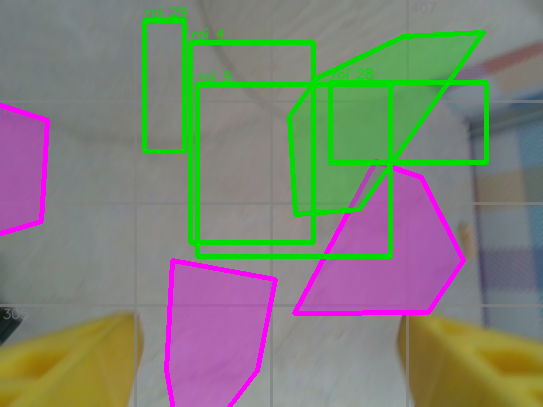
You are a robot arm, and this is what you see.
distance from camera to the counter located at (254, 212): 30.6 cm
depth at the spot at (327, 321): 34.7 cm
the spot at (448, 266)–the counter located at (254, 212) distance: 42.8 cm
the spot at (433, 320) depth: 8.2 cm
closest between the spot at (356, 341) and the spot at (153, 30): the spot at (153, 30)
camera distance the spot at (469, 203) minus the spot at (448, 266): 12.2 cm
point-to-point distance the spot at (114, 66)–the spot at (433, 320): 25.5 cm
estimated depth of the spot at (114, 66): 24.1 cm
